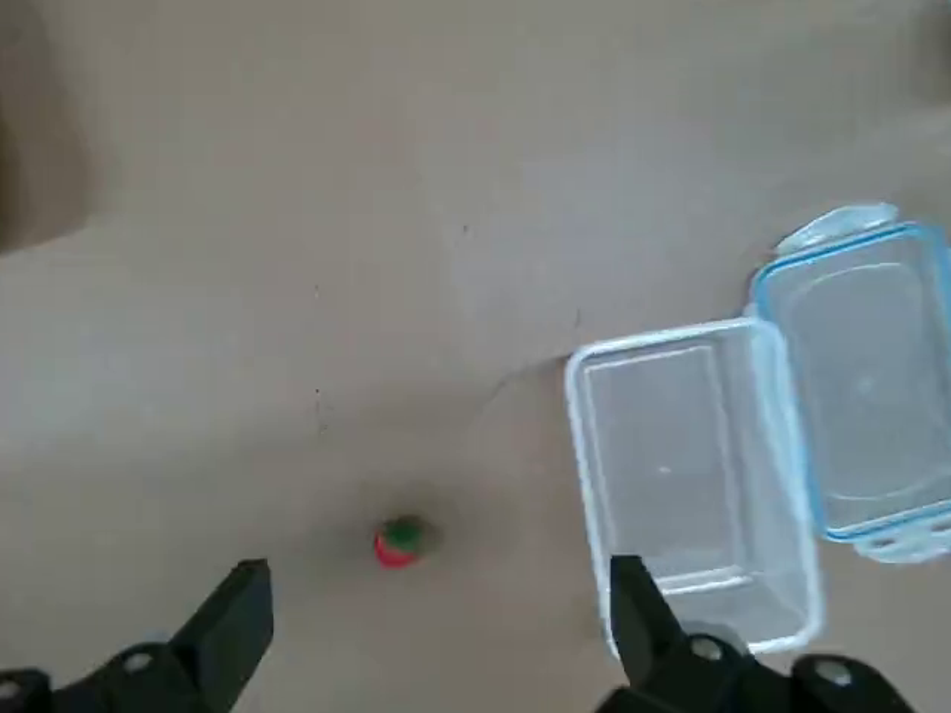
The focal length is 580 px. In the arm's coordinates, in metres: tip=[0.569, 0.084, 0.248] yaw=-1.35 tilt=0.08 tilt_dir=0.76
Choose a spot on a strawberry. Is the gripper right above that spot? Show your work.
Strawberry: at (398, 544)
Spot straight below the gripper: (481, 420)
Gap right in the picture ≈ -0.058 m
Gap up in the picture ≈ -0.085 m
Picture right, in the arm's axes = (cos(yaw), sin(yaw)) = (cos(-1.35), sin(-1.35)) = (0.219, -0.976)
Picture up, in the arm's axes = (-sin(yaw), cos(yaw)) = (0.976, 0.219)
Move = gap right · picture right + gap up · picture up = -0.058 · (0.219, -0.976) + (-0.085) · (0.976, 0.219) = (-0.096, 0.038) m
New position = tip + move = (0.569, 0.084) + (-0.096, 0.038) = (0.473, 0.122) m
Length of the move = √((-0.096)² + 0.038²) = 0.103 m
Lined up (within 0.02 m)? 0.103 ≥ 0.02, so no
